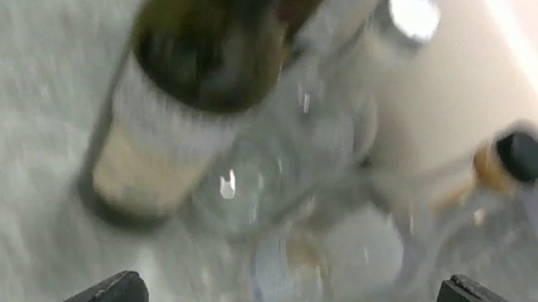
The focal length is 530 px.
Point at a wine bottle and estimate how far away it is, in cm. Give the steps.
Pixel: (200, 74)
Endpoints: (130, 46), (268, 93)
Size in pixels = √((268 − 130)² + (93 − 46)²) = 146 px
Actual size ≈ 6.6 cm
Depth = focal length × actual size ÷ size in pixels = 530 × 6.6 ÷ 146 = 24.0 cm
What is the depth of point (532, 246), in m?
0.630
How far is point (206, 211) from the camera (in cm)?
43.2
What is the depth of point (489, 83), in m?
0.346
